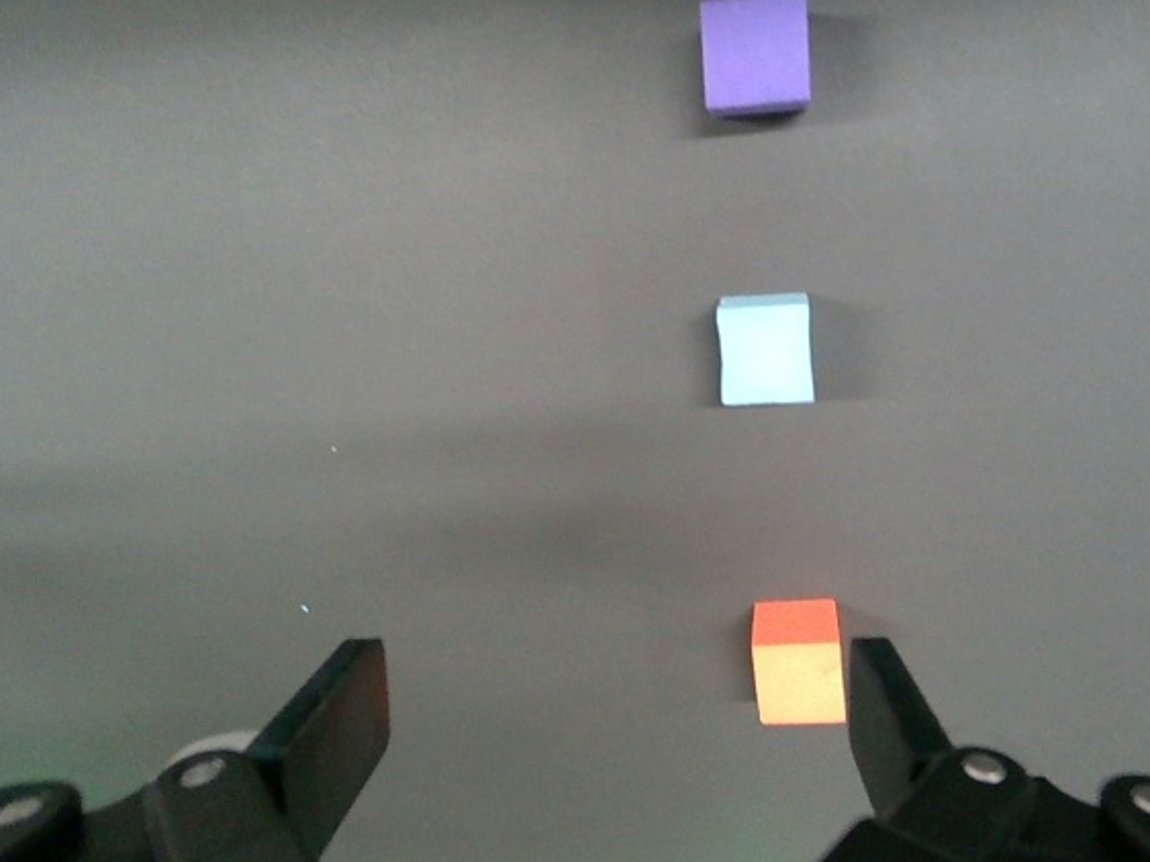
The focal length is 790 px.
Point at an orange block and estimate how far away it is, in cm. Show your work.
Pixel: (797, 662)
Opposite edges: (793, 599), (801, 723)
Apparent size = sqrt((801 - 793)^2 + (723 - 599)^2) = 124 px
Real size ≈ 8.6 cm
Distance = focal length * real size / apparent size = 790 * 8.6 / 124 = 54.8 cm
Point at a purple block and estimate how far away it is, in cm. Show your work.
Pixel: (754, 52)
Opposite edges: (700, 57), (810, 52)
Apparent size = sqrt((810 - 700)^2 + (57 - 52)^2) = 110 px
Real size ≈ 6.4 cm
Distance = focal length * real size / apparent size = 790 * 6.4 / 110 = 46.0 cm
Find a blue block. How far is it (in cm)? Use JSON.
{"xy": [767, 350], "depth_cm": 49.6}
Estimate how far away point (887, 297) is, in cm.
53.5
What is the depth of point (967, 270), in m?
0.523
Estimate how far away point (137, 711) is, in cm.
72.4
